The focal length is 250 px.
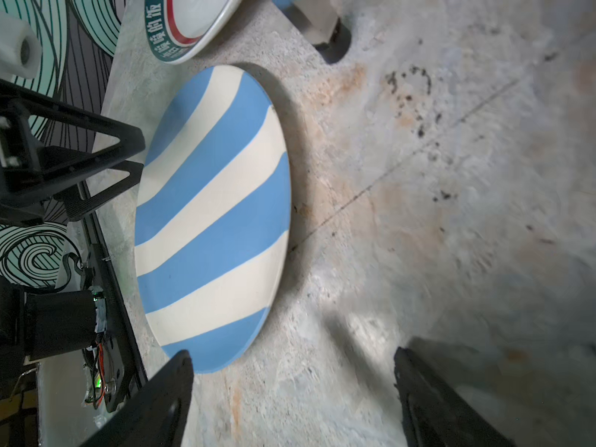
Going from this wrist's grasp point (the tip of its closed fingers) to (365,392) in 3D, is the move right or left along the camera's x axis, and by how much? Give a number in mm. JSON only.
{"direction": "right", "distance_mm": 31}

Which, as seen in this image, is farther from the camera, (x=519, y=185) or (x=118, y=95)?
(x=118, y=95)

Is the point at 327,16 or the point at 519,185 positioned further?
the point at 327,16

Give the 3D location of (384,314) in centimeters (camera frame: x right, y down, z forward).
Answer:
(3.5, 3.4, 10.3)

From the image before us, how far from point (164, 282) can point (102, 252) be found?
0.207m

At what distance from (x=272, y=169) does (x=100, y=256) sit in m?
0.330

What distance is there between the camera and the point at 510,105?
0.270 ft

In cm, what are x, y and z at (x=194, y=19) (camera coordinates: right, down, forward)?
(-8.7, -16.1, 20.7)

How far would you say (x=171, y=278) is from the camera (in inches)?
7.96

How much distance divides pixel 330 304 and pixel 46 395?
2.429 feet

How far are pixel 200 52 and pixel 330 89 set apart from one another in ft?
0.488

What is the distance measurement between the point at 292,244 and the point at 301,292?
0.024 m

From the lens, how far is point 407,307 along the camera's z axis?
0.322 ft

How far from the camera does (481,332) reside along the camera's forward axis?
0.274ft

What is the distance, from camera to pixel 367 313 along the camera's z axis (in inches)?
4.23

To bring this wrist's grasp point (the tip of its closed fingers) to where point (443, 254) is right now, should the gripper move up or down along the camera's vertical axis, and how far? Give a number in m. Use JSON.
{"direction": "up", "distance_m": 0.039}

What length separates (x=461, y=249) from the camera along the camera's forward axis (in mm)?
88

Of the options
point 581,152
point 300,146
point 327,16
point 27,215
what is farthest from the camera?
point 27,215

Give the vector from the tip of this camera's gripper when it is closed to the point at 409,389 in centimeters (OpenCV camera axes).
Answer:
(3.9, 0.2, -1.1)

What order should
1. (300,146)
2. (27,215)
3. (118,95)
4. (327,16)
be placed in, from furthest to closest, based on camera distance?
1. (118,95)
2. (27,215)
3. (300,146)
4. (327,16)

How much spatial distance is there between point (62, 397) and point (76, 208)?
41.9 centimetres

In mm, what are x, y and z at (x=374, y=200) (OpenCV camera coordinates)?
(33, -9, 109)

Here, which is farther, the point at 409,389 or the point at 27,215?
the point at 27,215

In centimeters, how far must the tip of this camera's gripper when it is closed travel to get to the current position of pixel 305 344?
3.3

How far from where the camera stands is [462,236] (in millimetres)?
88

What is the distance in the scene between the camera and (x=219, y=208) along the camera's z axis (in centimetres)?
16.7

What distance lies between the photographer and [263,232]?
140 mm
